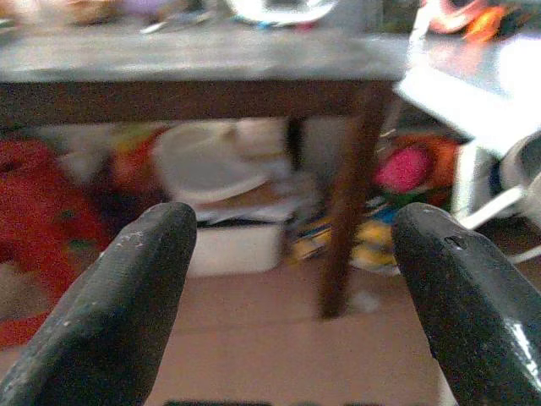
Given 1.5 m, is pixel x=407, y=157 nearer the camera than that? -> Yes
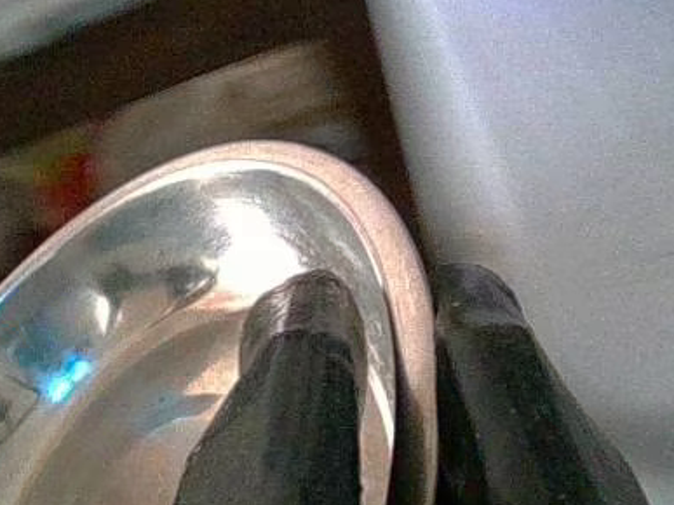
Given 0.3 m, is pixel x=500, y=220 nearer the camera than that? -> Yes
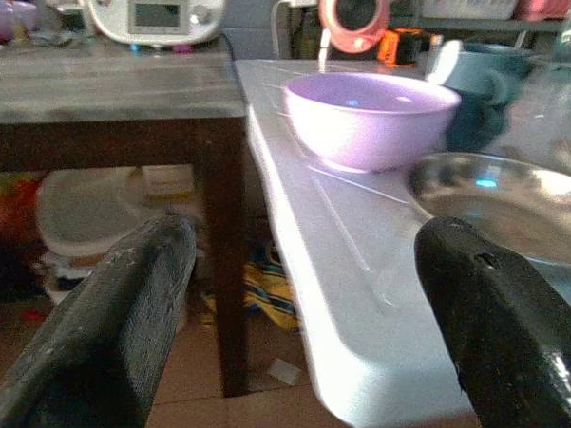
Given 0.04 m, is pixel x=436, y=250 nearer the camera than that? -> No
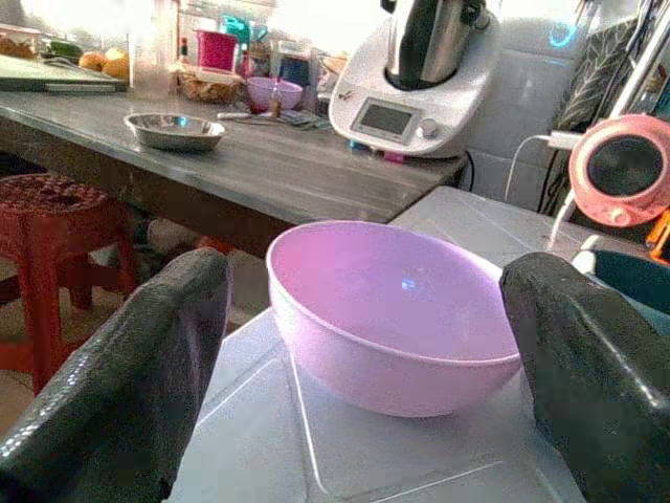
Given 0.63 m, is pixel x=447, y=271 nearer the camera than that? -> Yes
